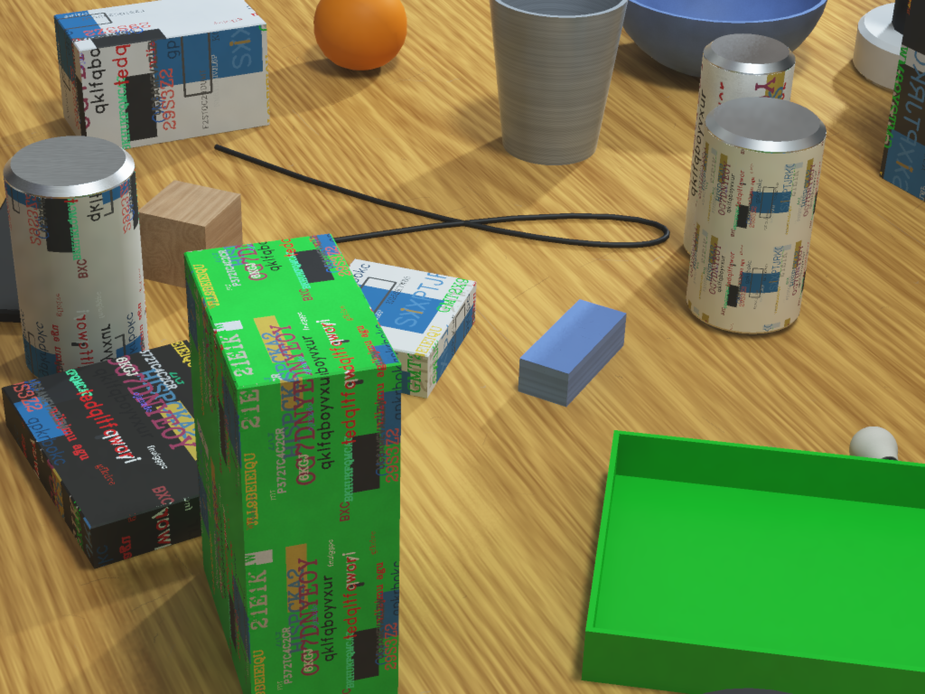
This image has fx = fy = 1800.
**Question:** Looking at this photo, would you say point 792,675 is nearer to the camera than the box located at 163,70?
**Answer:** Yes

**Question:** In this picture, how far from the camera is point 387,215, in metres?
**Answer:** 1.135

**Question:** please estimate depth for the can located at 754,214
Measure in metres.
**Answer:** 0.978

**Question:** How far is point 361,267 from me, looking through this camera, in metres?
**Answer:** 1.023

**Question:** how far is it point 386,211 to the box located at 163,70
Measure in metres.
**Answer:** 0.184

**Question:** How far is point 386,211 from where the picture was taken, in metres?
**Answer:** 1.140

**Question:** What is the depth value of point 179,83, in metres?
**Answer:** 1.197

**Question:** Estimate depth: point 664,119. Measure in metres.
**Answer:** 1.268

